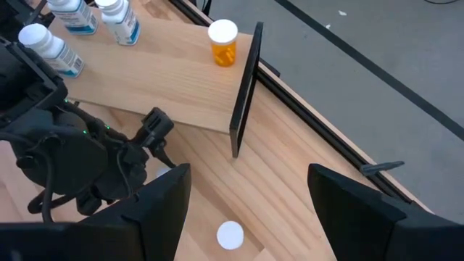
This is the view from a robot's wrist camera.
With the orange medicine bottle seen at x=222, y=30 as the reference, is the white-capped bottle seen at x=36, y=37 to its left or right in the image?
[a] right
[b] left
b
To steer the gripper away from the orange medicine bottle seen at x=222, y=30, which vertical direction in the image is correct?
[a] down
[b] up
a
